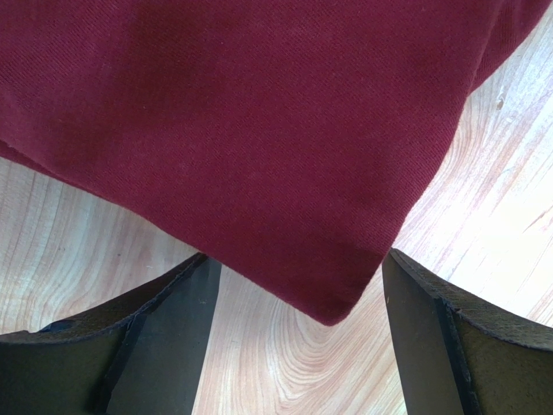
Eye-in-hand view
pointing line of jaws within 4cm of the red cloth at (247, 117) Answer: No.
